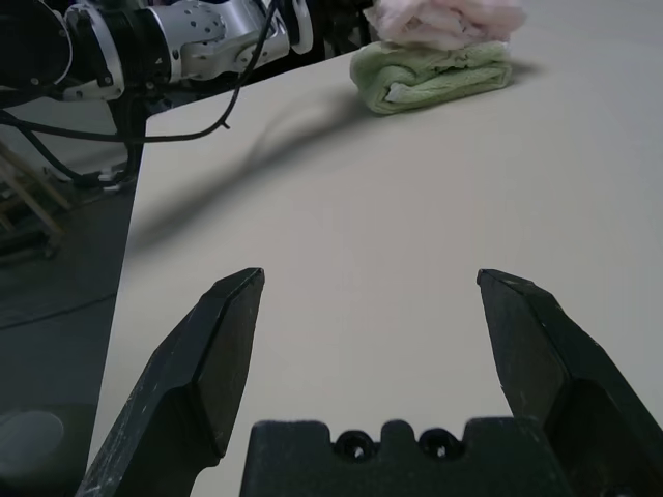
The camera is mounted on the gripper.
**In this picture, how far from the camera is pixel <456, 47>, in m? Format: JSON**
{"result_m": 0.415}

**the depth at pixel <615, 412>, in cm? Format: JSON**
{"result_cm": 6.8}

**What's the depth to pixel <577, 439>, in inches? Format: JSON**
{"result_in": 3.0}

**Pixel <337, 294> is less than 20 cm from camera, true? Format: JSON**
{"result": false}

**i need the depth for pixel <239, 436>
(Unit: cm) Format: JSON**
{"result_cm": 20.0}

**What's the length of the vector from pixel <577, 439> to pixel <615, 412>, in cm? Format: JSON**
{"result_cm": 1.2}

